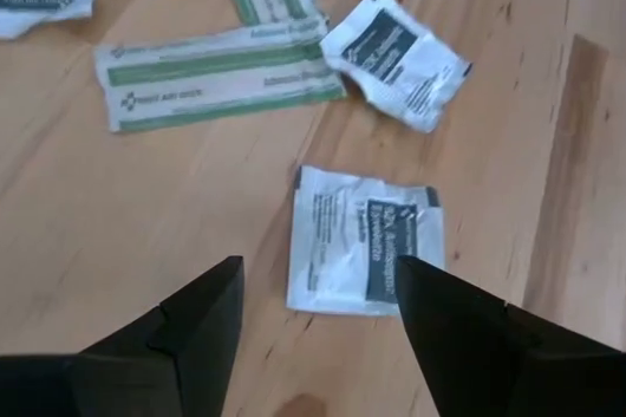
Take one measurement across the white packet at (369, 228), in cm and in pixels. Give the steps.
Real size ≈ 4.9 cm
Edges: (361, 314), (374, 178)
Apparent size = √((374 − 361)² + (314 − 178)²) = 137 px
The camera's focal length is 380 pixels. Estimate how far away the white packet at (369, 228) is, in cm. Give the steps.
Depth = focal length × real size ÷ apparent size = 380 × 4.9 ÷ 137 = 13.6 cm
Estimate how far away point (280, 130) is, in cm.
14.0
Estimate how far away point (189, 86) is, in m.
0.136
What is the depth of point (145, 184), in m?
0.124
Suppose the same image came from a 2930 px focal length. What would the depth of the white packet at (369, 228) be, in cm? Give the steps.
Depth = focal length × real size ÷ apparent size = 2930 × 4.9 ÷ 137 = 104.8 cm
